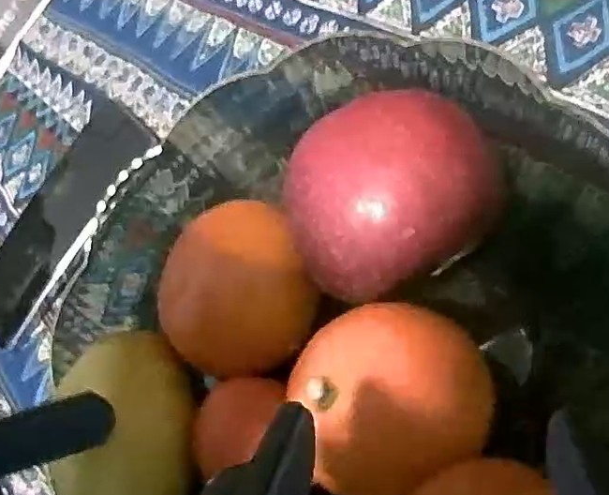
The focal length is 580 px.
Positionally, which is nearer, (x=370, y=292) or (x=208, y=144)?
(x=370, y=292)

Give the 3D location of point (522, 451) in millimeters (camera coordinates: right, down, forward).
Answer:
(70, 67, 171)

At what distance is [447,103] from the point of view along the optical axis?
17.5 cm

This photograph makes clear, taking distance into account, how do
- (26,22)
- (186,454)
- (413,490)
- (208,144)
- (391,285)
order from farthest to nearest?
1. (26,22)
2. (208,144)
3. (186,454)
4. (391,285)
5. (413,490)

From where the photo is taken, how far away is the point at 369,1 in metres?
0.27

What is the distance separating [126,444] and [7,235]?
0.791ft

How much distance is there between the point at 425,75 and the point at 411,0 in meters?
0.08

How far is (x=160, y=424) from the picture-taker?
7.54 inches

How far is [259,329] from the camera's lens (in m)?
0.20

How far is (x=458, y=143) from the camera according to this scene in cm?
16.4

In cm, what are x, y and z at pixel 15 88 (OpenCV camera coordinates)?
(-24.0, -12.7, 41.7)

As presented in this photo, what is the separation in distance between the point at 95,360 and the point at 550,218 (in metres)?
0.17

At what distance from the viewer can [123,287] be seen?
0.907ft

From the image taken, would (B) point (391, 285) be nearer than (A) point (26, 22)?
Yes

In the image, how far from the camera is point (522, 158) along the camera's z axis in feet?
0.67

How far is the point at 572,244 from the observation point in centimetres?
18.6

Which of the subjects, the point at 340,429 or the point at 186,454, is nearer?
the point at 340,429

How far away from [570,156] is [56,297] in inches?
11.26

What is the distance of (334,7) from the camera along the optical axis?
28.1 centimetres

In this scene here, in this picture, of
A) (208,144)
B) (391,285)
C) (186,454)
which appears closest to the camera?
(391,285)

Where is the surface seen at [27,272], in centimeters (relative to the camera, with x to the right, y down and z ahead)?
(-17.8, 1.3, 33.9)

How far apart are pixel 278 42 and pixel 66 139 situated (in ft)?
0.56

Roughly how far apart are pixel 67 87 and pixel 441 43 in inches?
11.73
